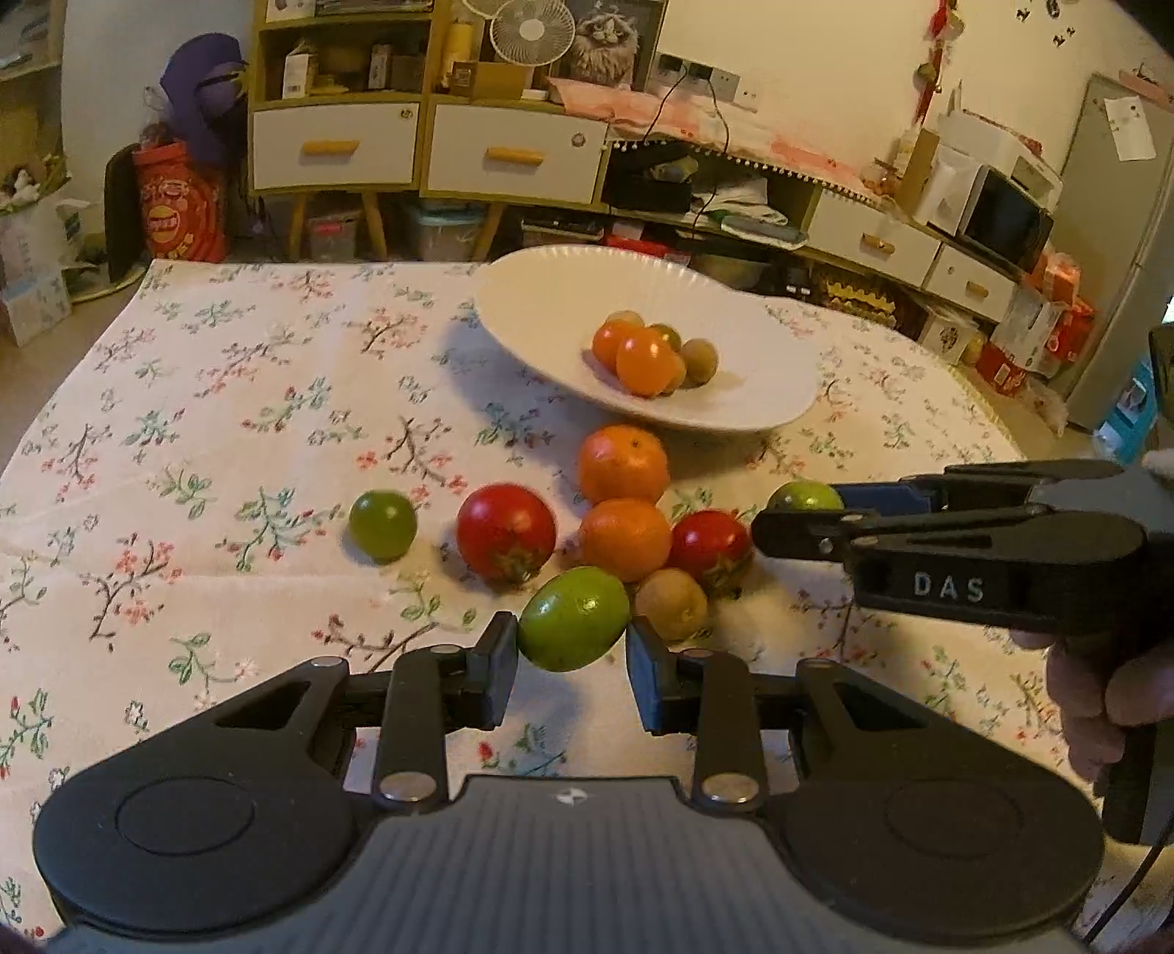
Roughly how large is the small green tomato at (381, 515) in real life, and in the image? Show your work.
Actual size ≈ 3.0 cm
Opposite edges: (381, 489), (381, 564)
Apparent size = 564 - 489 = 75 px
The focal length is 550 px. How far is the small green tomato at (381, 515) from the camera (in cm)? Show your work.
Distance = focal length * actual size / apparent size = 550 * 3.0 / 75 = 22.0 cm
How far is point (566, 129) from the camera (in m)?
0.943
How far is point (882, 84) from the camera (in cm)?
105.5
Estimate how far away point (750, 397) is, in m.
0.305
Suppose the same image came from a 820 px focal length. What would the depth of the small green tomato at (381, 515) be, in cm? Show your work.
Distance = focal length * actual size / apparent size = 820 * 3.0 / 75 = 32.8 cm
